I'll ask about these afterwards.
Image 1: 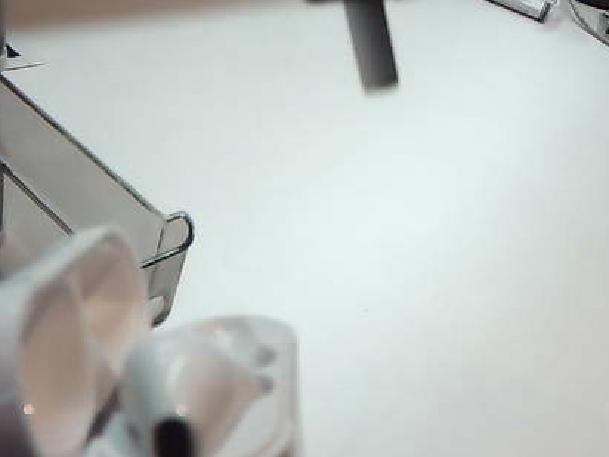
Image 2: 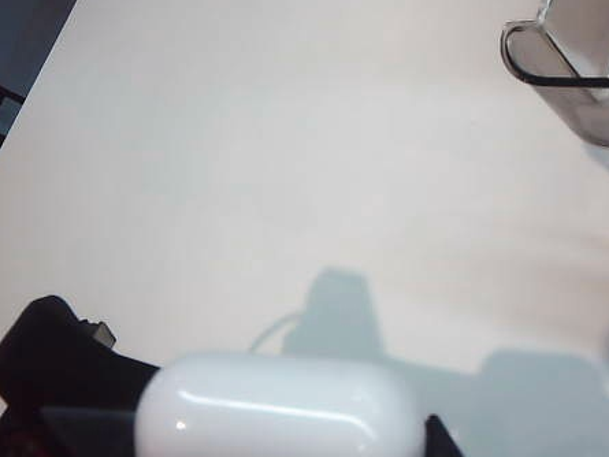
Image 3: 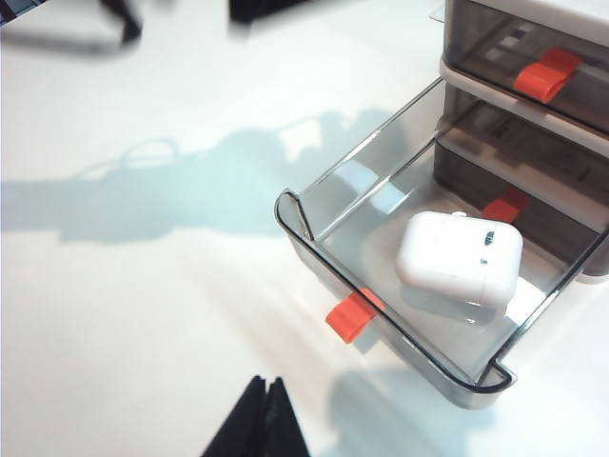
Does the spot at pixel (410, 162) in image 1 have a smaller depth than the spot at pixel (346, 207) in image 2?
no
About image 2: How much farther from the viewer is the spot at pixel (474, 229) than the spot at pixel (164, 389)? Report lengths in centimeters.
16
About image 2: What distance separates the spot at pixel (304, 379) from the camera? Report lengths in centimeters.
9
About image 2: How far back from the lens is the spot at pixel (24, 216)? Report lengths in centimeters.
57
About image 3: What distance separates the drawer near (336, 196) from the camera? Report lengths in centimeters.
24
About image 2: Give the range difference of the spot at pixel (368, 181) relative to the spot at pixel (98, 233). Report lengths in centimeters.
-16
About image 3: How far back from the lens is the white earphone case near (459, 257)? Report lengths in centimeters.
20
